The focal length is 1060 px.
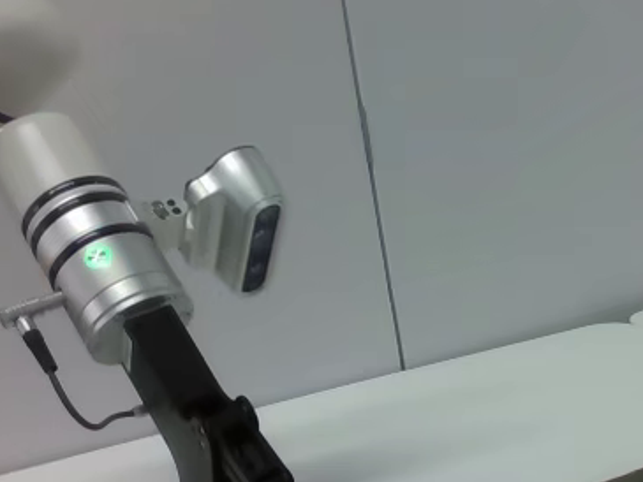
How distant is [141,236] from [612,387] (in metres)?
0.38

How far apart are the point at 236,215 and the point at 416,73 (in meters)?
0.34

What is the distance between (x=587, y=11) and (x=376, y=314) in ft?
1.08

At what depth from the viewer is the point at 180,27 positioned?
0.85 m

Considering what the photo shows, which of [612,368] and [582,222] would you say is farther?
[582,222]

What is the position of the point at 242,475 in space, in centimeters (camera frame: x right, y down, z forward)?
(-3.8, 11.3, 51.4)

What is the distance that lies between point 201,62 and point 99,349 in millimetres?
359

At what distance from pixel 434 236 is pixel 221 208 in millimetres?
345

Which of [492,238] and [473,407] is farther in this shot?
[492,238]

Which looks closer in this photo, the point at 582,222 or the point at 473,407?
the point at 473,407

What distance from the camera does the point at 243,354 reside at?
0.90 metres

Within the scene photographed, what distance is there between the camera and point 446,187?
929 mm

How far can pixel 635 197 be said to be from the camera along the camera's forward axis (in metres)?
0.98

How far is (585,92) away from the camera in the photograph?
955 mm

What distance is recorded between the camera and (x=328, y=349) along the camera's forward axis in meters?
0.92

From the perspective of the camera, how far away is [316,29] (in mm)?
882

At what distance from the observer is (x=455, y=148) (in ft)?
3.04

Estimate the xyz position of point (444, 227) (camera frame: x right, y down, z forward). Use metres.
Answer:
(0.108, -0.012, 0.933)

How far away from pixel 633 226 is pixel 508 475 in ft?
1.36

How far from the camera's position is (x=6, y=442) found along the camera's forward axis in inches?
33.76

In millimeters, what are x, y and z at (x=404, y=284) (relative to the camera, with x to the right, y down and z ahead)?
(72, 38, 929)
